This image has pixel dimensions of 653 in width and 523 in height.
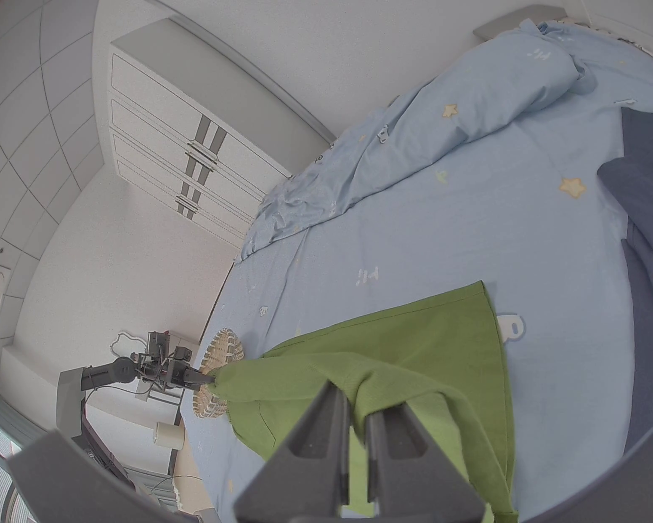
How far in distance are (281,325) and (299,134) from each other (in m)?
1.350

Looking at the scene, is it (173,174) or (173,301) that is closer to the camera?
(173,174)

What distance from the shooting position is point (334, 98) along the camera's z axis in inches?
49.12

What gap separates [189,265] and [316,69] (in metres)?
2.735

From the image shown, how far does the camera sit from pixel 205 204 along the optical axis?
1.880m

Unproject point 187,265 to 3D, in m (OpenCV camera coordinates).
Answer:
(-1.906, 0.046, 2.734)

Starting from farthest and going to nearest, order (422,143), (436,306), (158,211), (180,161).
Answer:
(158,211)
(180,161)
(422,143)
(436,306)

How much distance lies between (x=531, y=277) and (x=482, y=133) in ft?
0.960

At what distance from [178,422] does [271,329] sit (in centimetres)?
382.8

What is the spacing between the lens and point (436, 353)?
205 mm

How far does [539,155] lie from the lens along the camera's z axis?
0.672ft

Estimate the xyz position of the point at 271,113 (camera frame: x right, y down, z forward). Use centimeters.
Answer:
(-38.2, -96.8, 127.1)

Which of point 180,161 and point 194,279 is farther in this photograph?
point 194,279

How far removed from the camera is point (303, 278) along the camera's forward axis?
550 millimetres

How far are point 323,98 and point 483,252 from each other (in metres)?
1.519

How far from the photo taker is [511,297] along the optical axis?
7.05 inches

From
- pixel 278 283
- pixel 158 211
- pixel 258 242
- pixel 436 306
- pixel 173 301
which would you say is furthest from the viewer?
pixel 173 301

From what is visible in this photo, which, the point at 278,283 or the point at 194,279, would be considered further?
the point at 194,279

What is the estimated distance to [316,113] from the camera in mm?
1389

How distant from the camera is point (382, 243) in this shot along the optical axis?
0.388 metres

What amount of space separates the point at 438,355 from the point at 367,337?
111mm

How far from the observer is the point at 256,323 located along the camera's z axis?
643 mm

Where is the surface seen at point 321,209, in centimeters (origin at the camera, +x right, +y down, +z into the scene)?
(-1.6, -15.4, 63.6)
